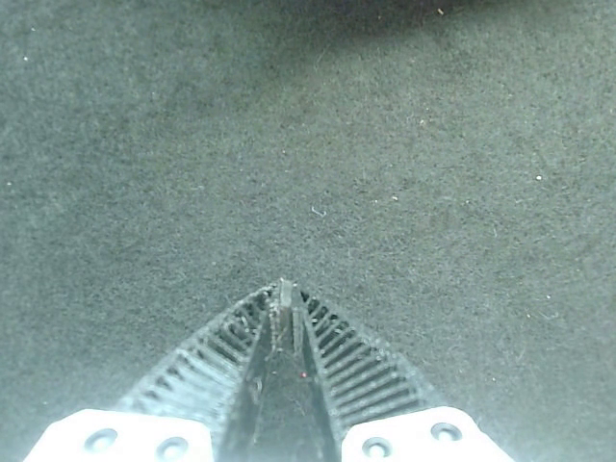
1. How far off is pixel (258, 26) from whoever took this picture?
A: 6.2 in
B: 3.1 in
A: 6.2 in
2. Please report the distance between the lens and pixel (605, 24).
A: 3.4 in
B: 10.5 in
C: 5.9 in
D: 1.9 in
C: 5.9 in
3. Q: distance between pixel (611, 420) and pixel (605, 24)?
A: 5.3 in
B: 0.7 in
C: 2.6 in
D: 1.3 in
A: 5.3 in
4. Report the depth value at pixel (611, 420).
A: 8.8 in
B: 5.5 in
B: 5.5 in
